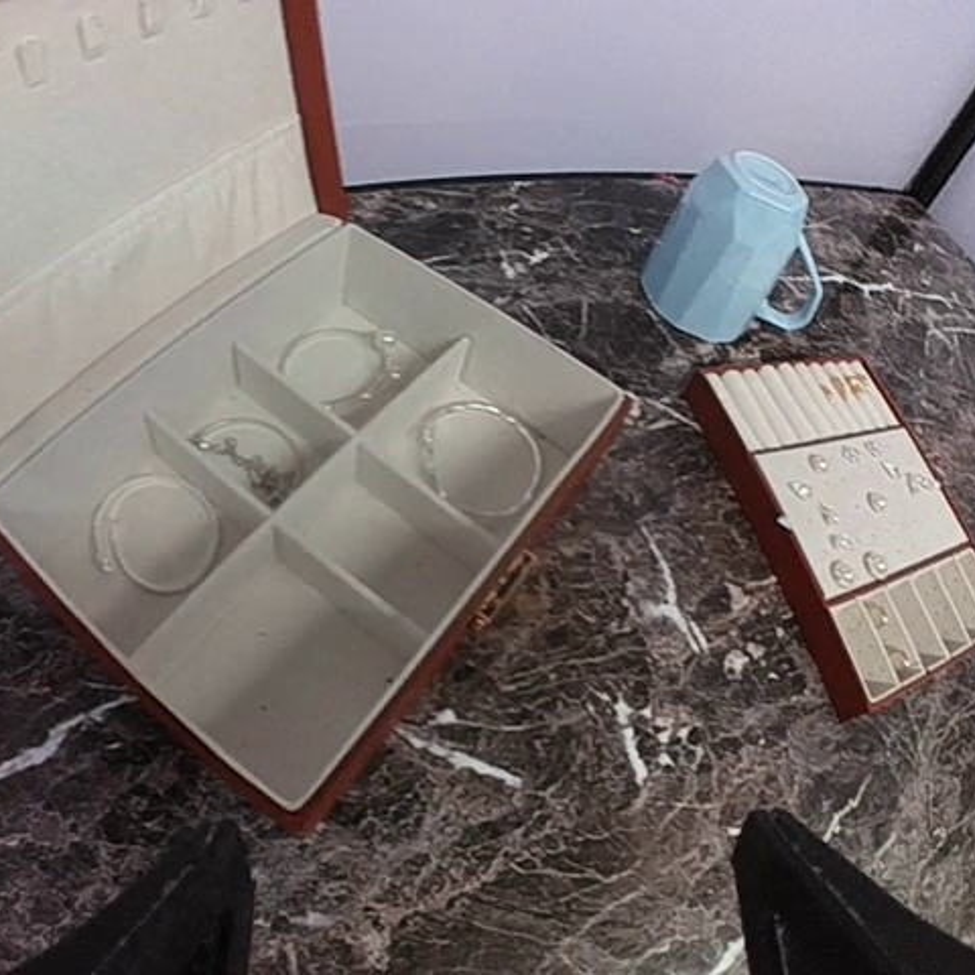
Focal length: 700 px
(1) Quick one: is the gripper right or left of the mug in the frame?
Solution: left
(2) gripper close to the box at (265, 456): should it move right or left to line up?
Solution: left
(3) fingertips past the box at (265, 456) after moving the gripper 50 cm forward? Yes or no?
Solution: yes
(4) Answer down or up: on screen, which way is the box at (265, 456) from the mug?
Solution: down
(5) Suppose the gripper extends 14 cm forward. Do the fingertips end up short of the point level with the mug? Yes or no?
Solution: yes
